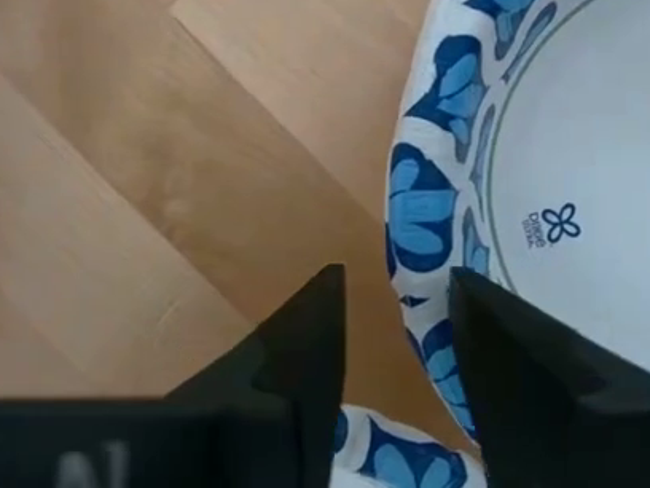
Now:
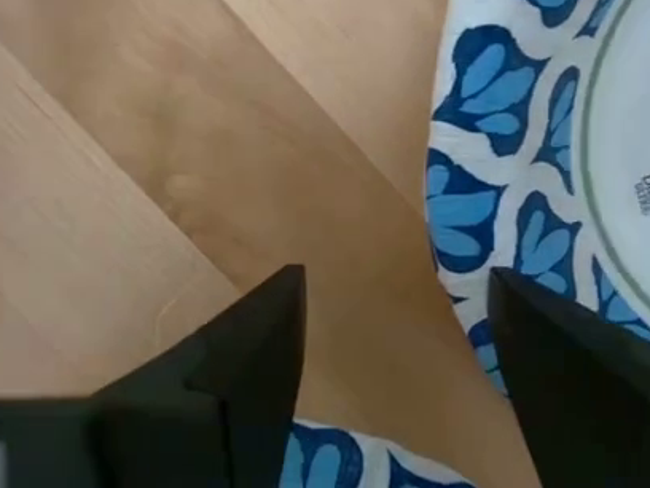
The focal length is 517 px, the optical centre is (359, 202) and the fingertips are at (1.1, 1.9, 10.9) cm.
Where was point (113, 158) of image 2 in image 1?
[114, 186]
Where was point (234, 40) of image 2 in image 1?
[219, 84]
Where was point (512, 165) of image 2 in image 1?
[461, 173]
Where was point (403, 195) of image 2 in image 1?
[363, 205]
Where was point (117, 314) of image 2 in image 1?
[119, 323]
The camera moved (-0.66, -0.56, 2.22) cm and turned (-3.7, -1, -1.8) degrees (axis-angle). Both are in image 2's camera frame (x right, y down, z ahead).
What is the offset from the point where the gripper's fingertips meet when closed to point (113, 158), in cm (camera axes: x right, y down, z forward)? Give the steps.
Same point in image 1: (114, 186)
Lens distortion: small
With the camera's turn undone = (114, 186) rotated by (3.7, 1, 1.8) degrees = (125, 145)
Parallax in y = 145 - 158 = -13 px
Pixels from centre = 145 - 202 = -57 px
Depth = (focal length × move down - pixels from centre × move ahead) / parallax = (517 × (-0.56) - (-57) × 2.22) / (-13) = (-289.52 - (-126.54)) / (-13) = -162.98 / (-13) = 12.5 cm
Right of the camera = (x - centre x) × depth / focal length = (113 - 359) × 12.5 / 517 = -5.9 cm
Down from the camera = (y - centre y) × depth / focal length = (158 - 202) × 12.5 / 517 = -1.1 cm
Offset = (right, down, depth) - fingertips = (-5.9, -1.1, 12.5) - (1.1, 1.9, 10.9) = (-7.0, -3.0, 1.6) cm
Would the fingertips close on that exact spot? no
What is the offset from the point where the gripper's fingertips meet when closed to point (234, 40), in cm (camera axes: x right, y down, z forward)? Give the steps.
Same point in image 1: (219, 84)
Lens distortion: small
With the camera's turn undone = (219, 84) rotated by (3.7, 1, 1.8) degrees = (231, 45)
Parallax in y = 45 - 40 = 5 px, too small to triangulate
Depth by eye ≈ 13.2 cm
Right of the camera = (x - centre x) × depth / focal length = (234 - 359) × 13.2 / 517 = -3.2 cm
Down from the camera = (y - centre y) × depth / focal length = (40 - 202) × 13.2 / 517 = -4.1 cm
Offset = (right, down, depth) - fingertips = (-3.2, -4.1, 13.2) - (1.1, 1.9, 10.9) = (-4.3, -6.0, 2.3) cm
Would the fingertips close on that exact spot? no
